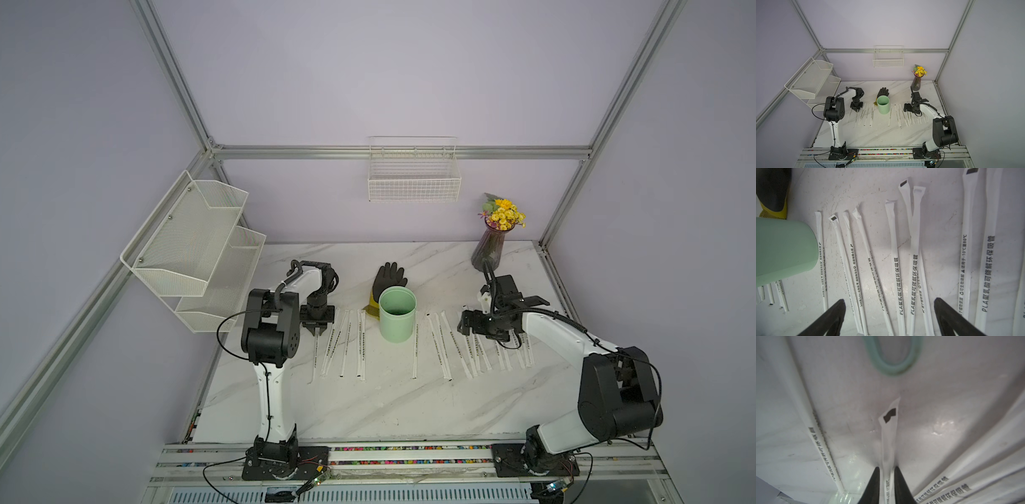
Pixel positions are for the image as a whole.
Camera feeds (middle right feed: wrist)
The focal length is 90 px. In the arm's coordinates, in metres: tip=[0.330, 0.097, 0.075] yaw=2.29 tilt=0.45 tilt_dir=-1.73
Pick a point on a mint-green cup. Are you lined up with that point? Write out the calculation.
Mint-green cup: pixel (785, 249)
Where the gripper would land: (899, 280)
Gap right in the image: about -0.174 m
Gap up in the image: about 0.044 m
Image right, in the arm's axes = (cos(yaw), sin(yaw)) = (cos(2.29), sin(2.29)) = (-0.659, 0.752)
Image up, in the arm's axes = (-sin(yaw), cos(yaw)) = (-0.752, -0.659)
Move = gap right * image right + gap up * image up = -0.174 * (-0.659, 0.752) + 0.044 * (-0.752, -0.659) = (0.082, -0.160) m
Goal = tip + move = (0.330, 0.097) + (0.082, -0.160) = (0.412, -0.063) m
Length of the move = sqrt(0.082^2 + (-0.160)^2) = 0.180 m
Lined up (within 0.02 m)? 0.180 >= 0.02, so no
